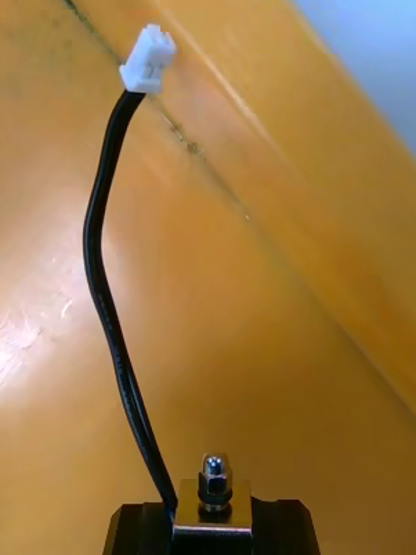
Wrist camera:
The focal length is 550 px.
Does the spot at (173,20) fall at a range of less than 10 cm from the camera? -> Yes.
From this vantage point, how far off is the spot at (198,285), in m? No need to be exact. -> 0.14 m.
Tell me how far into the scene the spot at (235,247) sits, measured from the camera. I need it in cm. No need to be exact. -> 14 cm.
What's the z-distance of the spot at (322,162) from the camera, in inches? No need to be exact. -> 3 in.
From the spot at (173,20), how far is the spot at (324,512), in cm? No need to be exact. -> 13 cm.
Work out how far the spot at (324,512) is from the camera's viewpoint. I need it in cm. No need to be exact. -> 15 cm.
